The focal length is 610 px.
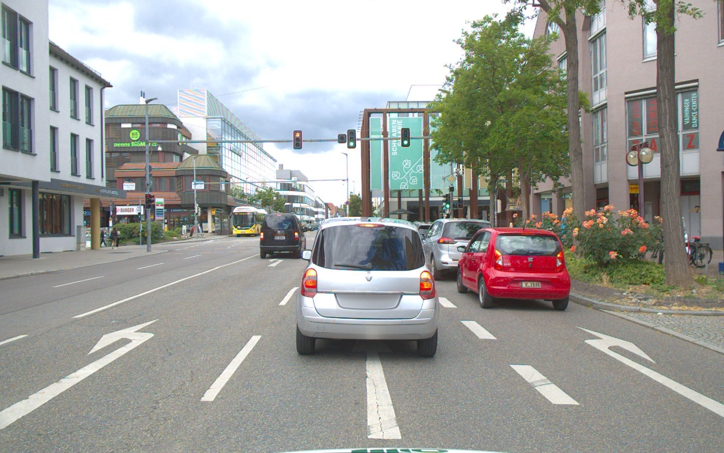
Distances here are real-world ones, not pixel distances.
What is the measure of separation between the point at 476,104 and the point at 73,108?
1004 inches

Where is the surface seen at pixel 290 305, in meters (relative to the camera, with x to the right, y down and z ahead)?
(-1.40, 1.43, 11.06)

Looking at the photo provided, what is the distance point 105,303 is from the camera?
11.2m

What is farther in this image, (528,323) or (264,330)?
(528,323)

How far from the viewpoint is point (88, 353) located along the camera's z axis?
693 centimetres

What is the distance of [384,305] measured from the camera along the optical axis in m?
6.68

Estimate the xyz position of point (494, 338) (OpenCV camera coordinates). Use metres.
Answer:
(1.71, 1.49, 8.24)

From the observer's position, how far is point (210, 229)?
7292 centimetres

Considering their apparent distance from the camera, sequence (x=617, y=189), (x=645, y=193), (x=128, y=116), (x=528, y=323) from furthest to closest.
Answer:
(x=128, y=116) → (x=617, y=189) → (x=645, y=193) → (x=528, y=323)

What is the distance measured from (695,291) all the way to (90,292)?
12.9 metres

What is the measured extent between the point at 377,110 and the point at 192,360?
195 feet

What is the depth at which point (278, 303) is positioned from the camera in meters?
11.4

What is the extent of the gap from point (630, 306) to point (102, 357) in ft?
28.6

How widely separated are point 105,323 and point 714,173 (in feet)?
85.6

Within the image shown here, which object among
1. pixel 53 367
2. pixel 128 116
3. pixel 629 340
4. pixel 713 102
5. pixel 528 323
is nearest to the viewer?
pixel 53 367

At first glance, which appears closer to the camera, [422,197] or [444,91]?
[444,91]

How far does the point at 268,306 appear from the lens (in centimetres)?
1096

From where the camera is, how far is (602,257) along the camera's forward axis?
48.3ft

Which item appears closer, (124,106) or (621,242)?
(621,242)

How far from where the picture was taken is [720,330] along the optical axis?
8.98 metres

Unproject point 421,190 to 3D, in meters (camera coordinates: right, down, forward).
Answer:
(6.24, -3.63, 71.12)

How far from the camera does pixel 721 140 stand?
18005 mm

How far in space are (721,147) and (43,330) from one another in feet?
59.5
